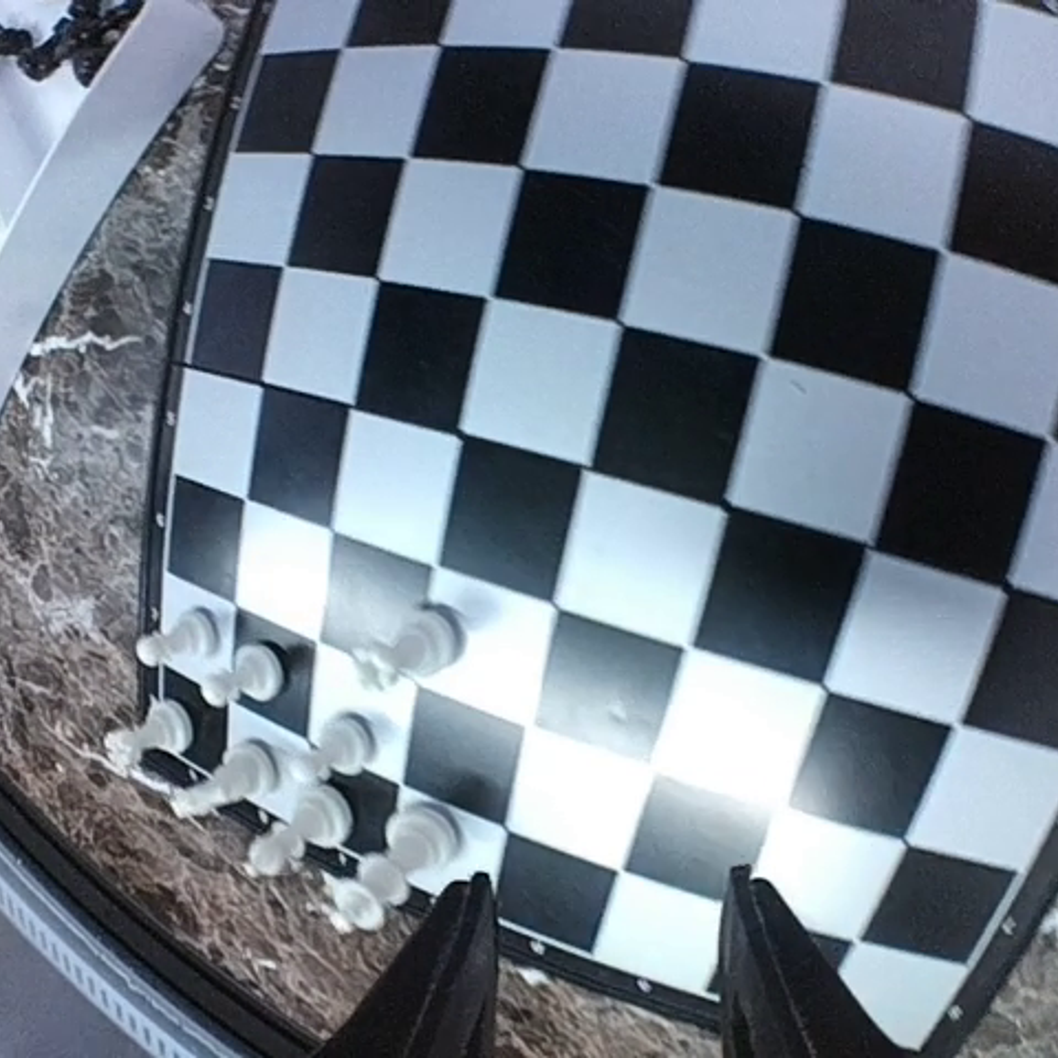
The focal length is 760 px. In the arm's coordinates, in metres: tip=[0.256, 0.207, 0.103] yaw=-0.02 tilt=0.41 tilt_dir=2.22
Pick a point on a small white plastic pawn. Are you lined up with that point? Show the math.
Small white plastic pawn: pixel (192, 638)
Where the gripper would land: (697, 719)
Gap right in the image ≈ -0.146 m
Gap up in the image ≈ 0.008 m
Image right, in the arm's axes = (cos(yaw), sin(yaw)) = (cos(-0.02), sin(-0.02)) = (1.000, -0.020)
Image up, in the arm's axes = (-sin(yaw), cos(yaw)) = (0.020, 1.000)
Move = gap right × image right + gap up × image up = -0.146 × (1.000, -0.020) + 0.008 × (0.020, 1.000) = (-0.146, 0.011) m
Target = tip + move = (0.256, 0.207) + (-0.146, 0.011) = (0.110, 0.218) m
Distance to move = √((-0.146)² + 0.011²) = 0.146 m
Lined up (within 0.02 m)? 0.146 ≥ 0.02, so no
